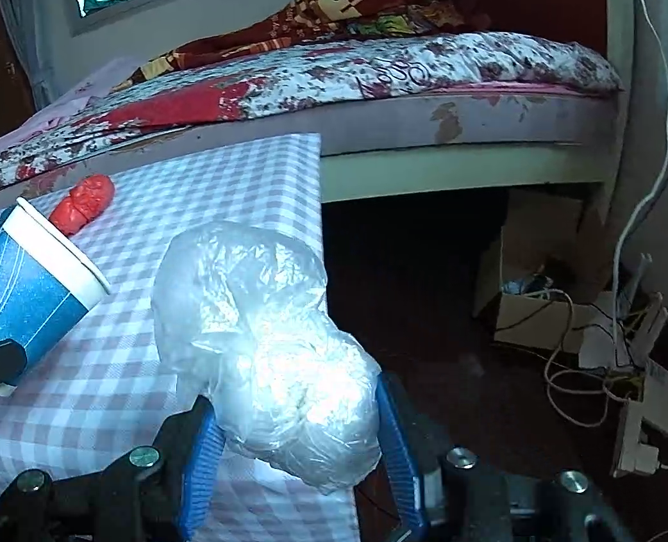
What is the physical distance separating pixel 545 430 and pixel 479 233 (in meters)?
0.61

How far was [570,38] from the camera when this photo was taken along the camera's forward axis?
2.388 ft

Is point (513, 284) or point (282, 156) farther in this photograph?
point (513, 284)

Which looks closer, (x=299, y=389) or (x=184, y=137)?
(x=299, y=389)

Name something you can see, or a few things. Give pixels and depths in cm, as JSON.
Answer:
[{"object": "bed", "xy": [424, 84], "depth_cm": 63.1}, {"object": "pink-and-white checked cloth", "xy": [141, 340], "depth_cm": 25.9}, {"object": "crumpled red blanket", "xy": [347, 13], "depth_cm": 118.6}]

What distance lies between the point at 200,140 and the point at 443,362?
0.62 metres

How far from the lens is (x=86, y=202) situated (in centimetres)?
42.5

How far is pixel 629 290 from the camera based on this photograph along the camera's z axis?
2.377 ft

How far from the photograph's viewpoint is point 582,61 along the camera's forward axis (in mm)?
592

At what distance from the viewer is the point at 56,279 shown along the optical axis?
14.5 centimetres

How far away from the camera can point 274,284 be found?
0.406 feet

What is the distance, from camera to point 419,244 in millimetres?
1063

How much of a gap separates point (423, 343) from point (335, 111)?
48.0 cm

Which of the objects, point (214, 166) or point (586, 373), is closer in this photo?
point (214, 166)

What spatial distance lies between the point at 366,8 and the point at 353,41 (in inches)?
7.41

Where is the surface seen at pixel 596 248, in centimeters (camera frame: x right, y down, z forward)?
(57.3, -5.1, 72.1)

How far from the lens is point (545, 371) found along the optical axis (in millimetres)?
674

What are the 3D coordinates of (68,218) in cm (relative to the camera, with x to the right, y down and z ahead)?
(-33.3, -7.0, 41.7)
